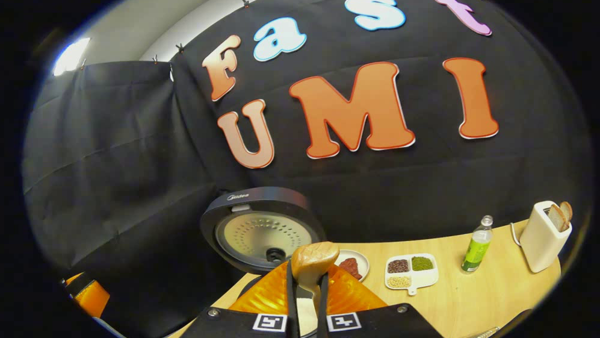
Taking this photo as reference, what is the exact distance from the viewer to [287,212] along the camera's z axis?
26.9 centimetres

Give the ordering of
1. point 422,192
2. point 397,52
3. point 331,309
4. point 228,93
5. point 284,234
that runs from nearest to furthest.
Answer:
point 331,309 < point 284,234 < point 397,52 < point 422,192 < point 228,93

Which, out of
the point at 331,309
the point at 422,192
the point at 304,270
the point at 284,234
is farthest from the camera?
the point at 422,192

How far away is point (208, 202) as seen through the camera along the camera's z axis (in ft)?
3.213

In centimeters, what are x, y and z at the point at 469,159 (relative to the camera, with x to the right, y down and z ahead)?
(58.4, -4.6, 47.2)

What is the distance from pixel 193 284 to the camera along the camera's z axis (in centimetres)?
71.0

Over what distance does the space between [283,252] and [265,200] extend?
16.2 centimetres

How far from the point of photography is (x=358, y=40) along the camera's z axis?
1.673ft

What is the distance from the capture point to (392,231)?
662mm

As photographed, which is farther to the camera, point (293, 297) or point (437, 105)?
point (437, 105)

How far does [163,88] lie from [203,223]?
1125mm

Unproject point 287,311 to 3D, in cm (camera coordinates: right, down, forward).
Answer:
(-0.6, 7.5, 6.5)

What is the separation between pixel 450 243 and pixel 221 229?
27.90 inches

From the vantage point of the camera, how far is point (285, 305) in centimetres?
7.1

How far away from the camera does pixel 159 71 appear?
83.2 cm

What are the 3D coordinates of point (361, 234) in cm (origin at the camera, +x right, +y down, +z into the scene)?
(25.2, 30.2, 72.0)

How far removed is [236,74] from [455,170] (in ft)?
3.258

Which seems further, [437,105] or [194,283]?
[194,283]

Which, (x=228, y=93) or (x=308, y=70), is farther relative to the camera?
(x=228, y=93)

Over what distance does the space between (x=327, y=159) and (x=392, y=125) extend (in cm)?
27.3

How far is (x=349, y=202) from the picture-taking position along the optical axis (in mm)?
708

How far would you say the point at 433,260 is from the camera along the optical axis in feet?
1.382

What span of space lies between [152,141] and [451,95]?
4.268 feet
